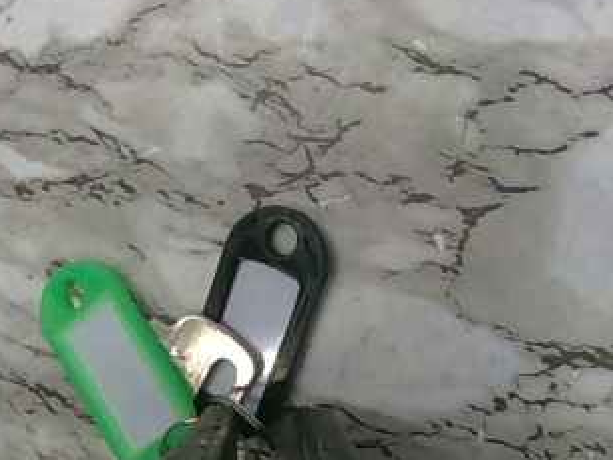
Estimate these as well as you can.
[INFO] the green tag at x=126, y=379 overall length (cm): 4
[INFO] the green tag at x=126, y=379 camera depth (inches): 6
